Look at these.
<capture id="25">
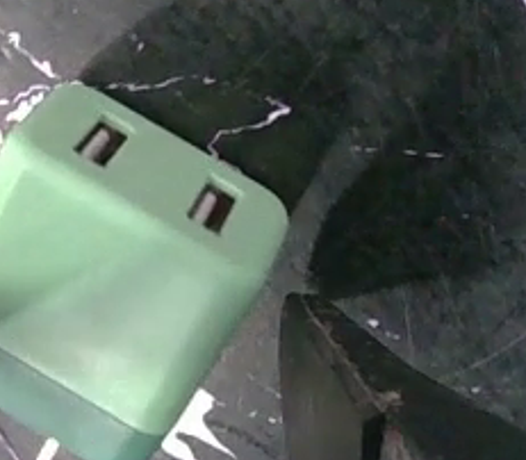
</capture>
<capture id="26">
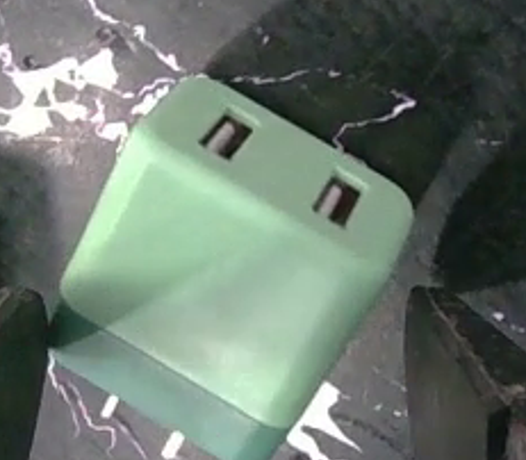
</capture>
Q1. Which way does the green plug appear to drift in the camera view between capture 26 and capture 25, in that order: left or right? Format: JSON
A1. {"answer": "left"}

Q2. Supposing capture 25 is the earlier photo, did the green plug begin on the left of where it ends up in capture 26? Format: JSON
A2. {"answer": "yes"}

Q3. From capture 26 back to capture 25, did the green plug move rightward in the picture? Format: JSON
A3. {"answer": "no"}

